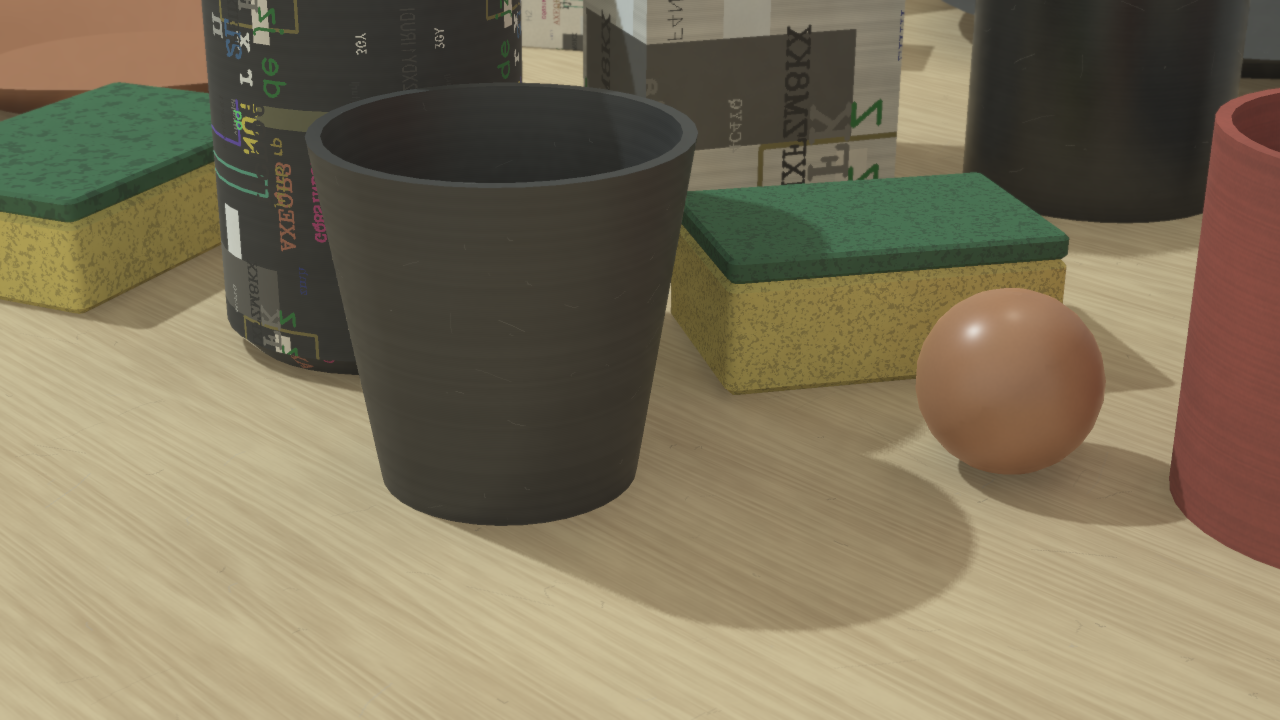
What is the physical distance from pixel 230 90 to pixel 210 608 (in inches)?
5.41

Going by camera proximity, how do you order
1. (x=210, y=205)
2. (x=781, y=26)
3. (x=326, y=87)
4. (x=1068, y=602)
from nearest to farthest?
(x=1068, y=602)
(x=326, y=87)
(x=210, y=205)
(x=781, y=26)

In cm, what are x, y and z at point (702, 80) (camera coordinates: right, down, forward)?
(1.9, -8.4, 56.2)

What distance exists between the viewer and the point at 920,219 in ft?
1.492

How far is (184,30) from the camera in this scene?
779mm

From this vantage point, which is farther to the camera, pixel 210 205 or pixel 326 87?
pixel 210 205

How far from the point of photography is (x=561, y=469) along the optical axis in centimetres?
37.4

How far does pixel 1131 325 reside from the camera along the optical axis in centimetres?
48.5

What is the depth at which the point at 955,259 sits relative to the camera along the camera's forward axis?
439 mm

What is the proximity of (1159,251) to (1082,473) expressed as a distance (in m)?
0.157

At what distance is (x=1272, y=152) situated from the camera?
0.346 m

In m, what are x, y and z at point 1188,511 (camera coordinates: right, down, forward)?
(0.113, 0.031, 0.383)

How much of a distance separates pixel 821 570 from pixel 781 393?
0.086 meters

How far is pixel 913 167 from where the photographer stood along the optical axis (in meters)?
0.616

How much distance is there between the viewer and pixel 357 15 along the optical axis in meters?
0.411

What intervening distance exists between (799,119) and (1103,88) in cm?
9.2

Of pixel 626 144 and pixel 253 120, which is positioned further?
pixel 253 120
